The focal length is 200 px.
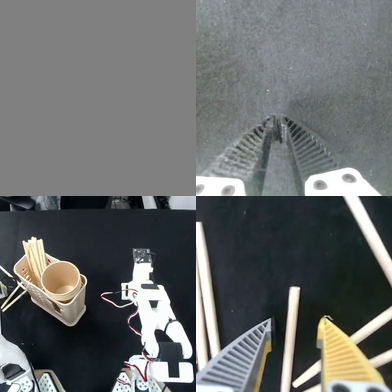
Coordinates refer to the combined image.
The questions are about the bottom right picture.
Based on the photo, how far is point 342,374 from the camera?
8.7cm

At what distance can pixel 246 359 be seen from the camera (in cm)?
9.5

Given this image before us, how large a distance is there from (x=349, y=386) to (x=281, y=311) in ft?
0.219

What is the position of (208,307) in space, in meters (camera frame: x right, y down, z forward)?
(-0.059, 0.009, 0.137)

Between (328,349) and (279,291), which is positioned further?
(279,291)

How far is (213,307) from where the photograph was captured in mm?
139

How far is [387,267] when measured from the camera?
11.3 centimetres

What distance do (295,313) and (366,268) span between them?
0.166 feet

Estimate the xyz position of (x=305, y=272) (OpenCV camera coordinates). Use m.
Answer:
(0.007, -0.013, 0.125)

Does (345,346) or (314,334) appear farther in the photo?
(314,334)

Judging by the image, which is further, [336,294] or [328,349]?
[336,294]

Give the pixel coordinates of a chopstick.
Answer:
[291,336]

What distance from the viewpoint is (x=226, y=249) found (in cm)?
12.5

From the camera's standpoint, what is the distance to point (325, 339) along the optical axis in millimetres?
107

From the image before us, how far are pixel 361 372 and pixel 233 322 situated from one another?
87 mm

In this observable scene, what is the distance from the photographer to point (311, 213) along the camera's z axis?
0.116 m

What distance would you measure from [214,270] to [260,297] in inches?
1.36

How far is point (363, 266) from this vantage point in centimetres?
12.2
